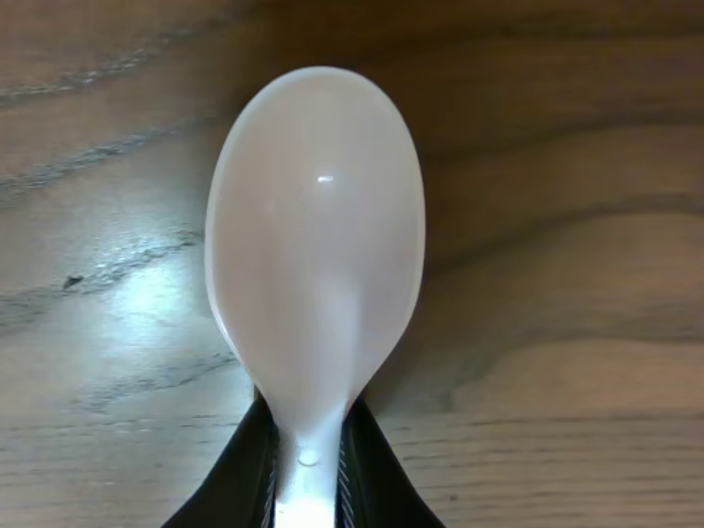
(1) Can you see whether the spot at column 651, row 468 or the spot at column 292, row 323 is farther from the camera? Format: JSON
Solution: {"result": "spot at column 651, row 468"}
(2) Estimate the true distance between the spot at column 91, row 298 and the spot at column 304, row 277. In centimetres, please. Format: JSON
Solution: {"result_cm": 3.9}
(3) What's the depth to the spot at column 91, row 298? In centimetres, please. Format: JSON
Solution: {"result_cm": 8.0}
